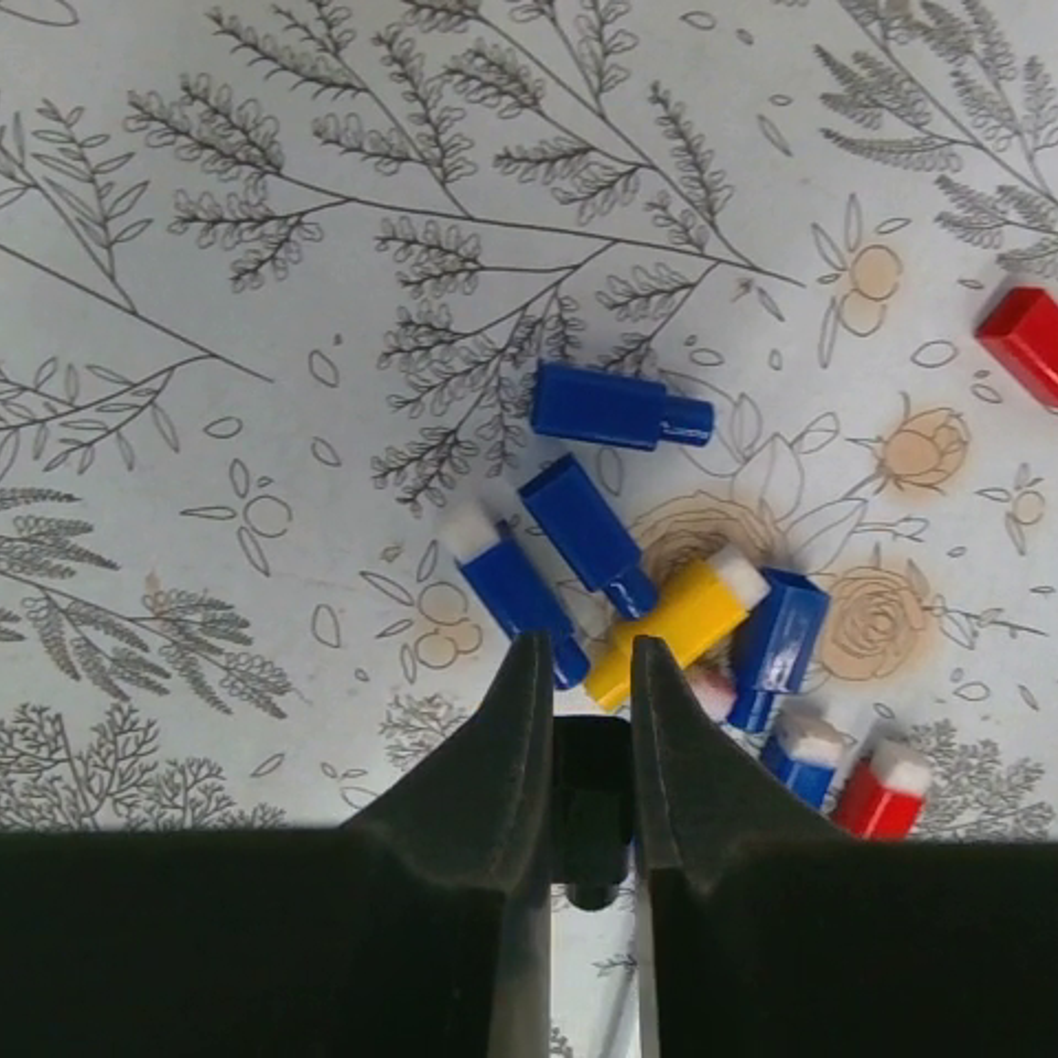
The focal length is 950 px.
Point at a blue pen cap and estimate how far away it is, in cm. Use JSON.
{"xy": [563, 501], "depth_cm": 17.5}
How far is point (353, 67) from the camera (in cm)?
15.8
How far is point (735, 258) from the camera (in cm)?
18.0
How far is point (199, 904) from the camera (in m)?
0.032
